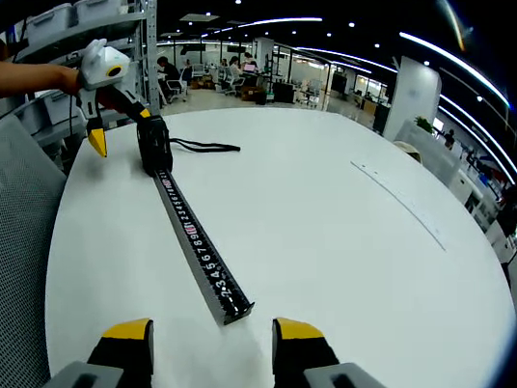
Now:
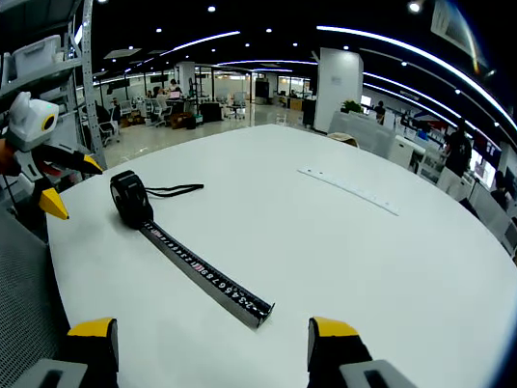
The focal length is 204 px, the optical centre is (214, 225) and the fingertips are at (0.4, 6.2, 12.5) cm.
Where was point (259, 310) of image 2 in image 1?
[235, 304]
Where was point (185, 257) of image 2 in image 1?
[183, 214]
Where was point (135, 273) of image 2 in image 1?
[128, 219]
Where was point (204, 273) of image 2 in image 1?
[194, 238]
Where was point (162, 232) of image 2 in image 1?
[173, 183]
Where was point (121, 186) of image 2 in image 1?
[143, 128]
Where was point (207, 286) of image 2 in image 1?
[190, 253]
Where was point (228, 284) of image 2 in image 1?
[213, 258]
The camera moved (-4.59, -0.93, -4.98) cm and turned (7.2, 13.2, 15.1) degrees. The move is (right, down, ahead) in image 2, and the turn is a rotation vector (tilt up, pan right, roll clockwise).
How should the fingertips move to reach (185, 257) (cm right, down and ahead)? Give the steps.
In image 1: (183, 214)
Lens distortion: small
Without the rotation = (183, 214) rotated by (-7.2, -13.2, -15.1) degrees = (134, 255)
Disparity in x = 134 - 185 = -51 px
Pixels from centre = 134 - 214 = -80 px
Depth = (focal length · move right - pixels from centre · move ahead) / disparity = (204 · (-4.59) - (-80) · (-4.98)) / (-51) = (-936.36 - 398.4) / (-51) = -1334.76 / (-51) = 26.2 cm
Right of the camera = (x - centre x) · depth / focal length = (185 - 214) · 26.2 / 204 = -3.7 cm
Down from the camera = (y - centre y) · depth / focal length = (257 - 225) · 26.2 / 204 = 4.1 cm
From the fingertips = (right, down, depth) - fingertips = (-3.7, 4.1, 26.2) - (0.4, 6.2, 12.5) = (-4.1, -2.1, 13.7) cm
Between the fingers? no
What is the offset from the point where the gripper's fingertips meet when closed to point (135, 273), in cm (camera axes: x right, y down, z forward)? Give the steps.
In image 1: (128, 219)
Lens distortion: small
Without the rotation = (128, 219) rotated by (-7.2, -13.2, -15.1) degrees = (70, 278)
Disparity in x = 70 - 135 = -65 px
Pixels from centre = 70 - 214 = -144 px
Depth = (focal length · move right - pixels from centre · move ahead) / disparity = (204 · (-4.59) - (-144) · (-4.98)) / (-65) = (-936.36 - 717.12) / (-65) = -1653.48 / (-65) = 25.4 cm
Right of the camera ≈ -10.6 cm
Down from the camera ≈ 6.4 cm
From the fingertips = (right, down, depth) - fingertips = (-10.6, 6.4, 25.4) - (0.4, 6.2, 12.5) = (-11.0, 0.2, 12.9) cm
Between the fingers? no
